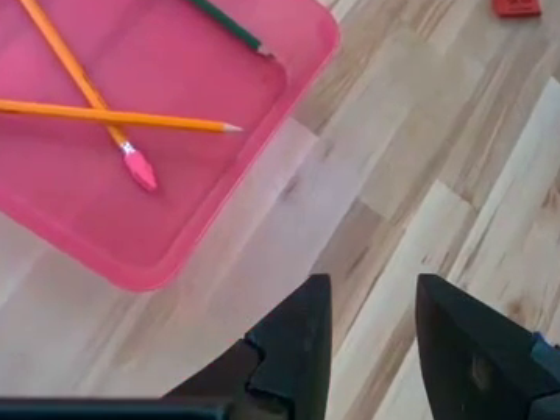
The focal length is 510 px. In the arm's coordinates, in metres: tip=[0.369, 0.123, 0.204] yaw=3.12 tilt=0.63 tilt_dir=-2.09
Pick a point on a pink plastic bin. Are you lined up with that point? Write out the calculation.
Pink plastic bin: pixel (180, 203)
Spot straight below the gripper: (238, 309)
Error right in the picture ≈ -0.038 m
Error up in the picture ≈ 0.063 m
Picture right, in the arm's axes = (cos(yaw), sin(yaw)) = (cos(3.12), sin(3.12)) = (-1.000, 0.022)
Picture up, in the arm's axes = (-sin(yaw), cos(yaw)) = (-0.022, -1.000)
Move = error right × picture right + error up × picture up = -0.038 × (-1.000, 0.022) + 0.063 × (-0.022, -1.000) = (0.037, -0.064) m
Goal = tip + move = (0.369, 0.123) + (0.037, -0.064) = (0.406, 0.059) m
Length of the move = √(0.037² + (-0.064)²) = 0.074 m
Lined up (within 0.02 m)? 0.074 ≥ 0.02, so no
